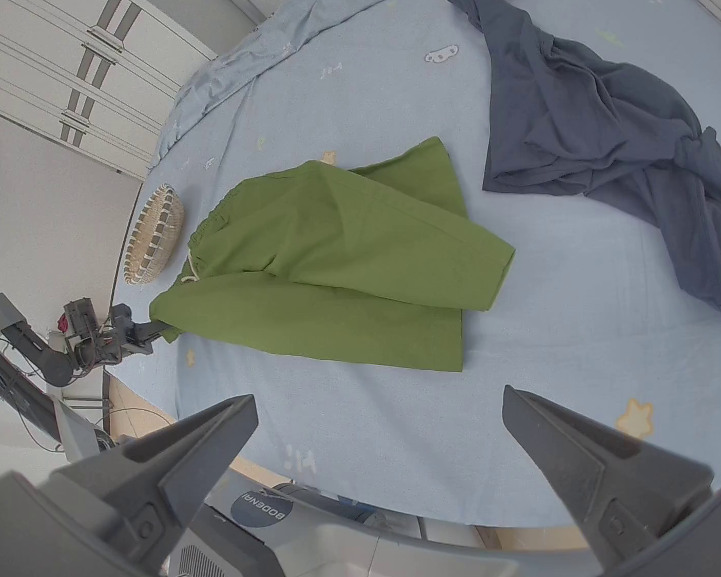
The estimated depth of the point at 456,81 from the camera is 27 cm.
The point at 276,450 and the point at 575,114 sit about 48 cm from each other.
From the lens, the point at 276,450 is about 31 cm away.
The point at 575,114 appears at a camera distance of 16 cm.
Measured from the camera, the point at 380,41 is 37 cm away.
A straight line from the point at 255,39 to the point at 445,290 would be 94 cm long.
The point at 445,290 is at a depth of 20 cm.
